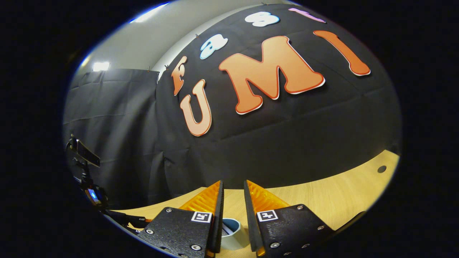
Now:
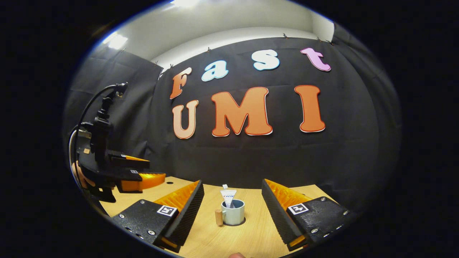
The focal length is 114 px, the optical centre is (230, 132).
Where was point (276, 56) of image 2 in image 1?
[270, 14]
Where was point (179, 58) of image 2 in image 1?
[172, 57]
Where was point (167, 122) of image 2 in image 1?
[178, 121]
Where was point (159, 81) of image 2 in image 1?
[159, 84]
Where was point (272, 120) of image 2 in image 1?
[315, 66]
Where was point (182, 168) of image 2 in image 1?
[211, 174]
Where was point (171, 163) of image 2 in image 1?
[198, 171]
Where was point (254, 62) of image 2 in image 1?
[252, 23]
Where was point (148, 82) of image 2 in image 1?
[146, 89]
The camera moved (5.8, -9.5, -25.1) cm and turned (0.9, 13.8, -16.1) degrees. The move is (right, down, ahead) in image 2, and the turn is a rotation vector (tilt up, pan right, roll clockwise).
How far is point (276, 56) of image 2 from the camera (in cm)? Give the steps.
In image 1: (270, 14)
Lens distortion: too large to triangulate
Estimated depth: about 56.9 cm
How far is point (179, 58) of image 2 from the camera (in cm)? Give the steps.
In image 1: (172, 57)
Lens distortion: too large to triangulate
Estimated depth: about 100.4 cm
